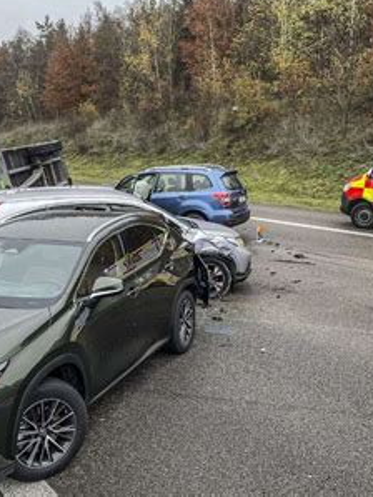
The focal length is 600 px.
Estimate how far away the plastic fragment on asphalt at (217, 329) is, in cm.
725.6
